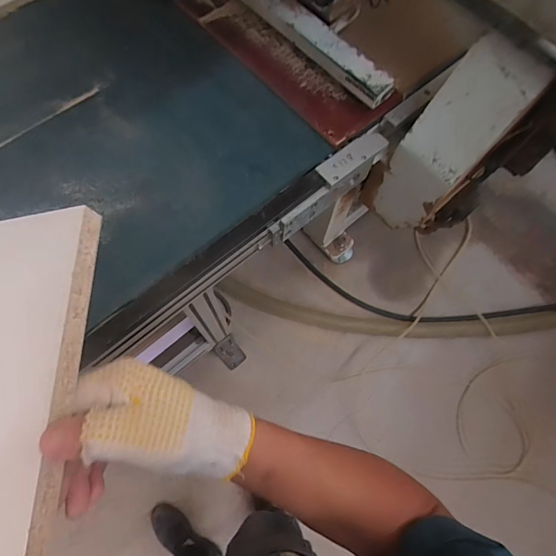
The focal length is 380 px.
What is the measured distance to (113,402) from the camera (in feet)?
0.84

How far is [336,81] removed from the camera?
0.90m

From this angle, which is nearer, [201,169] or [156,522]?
[201,169]

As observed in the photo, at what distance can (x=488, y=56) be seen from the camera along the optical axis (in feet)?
2.38

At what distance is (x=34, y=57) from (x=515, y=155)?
117.8cm

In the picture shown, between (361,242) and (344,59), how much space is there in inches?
31.70

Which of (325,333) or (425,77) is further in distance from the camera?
(325,333)

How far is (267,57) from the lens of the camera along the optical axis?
36.74 inches

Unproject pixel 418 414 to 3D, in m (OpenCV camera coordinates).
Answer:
(0.526, 0.512, 1.428)

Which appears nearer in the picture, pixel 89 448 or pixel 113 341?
pixel 89 448

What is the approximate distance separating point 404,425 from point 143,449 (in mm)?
1379

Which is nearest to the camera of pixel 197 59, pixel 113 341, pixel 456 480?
pixel 113 341

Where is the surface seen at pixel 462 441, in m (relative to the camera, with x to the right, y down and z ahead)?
(0.678, 0.601, 1.401)

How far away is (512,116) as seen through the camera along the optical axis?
29.10 inches

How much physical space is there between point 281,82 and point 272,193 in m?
0.29

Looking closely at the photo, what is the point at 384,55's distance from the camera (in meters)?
0.95

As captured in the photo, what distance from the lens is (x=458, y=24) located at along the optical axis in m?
0.77

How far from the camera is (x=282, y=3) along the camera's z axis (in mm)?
889

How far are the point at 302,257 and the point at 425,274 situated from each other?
500mm

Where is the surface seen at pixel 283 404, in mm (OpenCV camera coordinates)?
(21, 469, 1407)

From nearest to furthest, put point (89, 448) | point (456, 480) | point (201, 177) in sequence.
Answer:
point (89, 448)
point (201, 177)
point (456, 480)

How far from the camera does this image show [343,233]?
1.55m

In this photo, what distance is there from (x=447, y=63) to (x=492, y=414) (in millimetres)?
1201
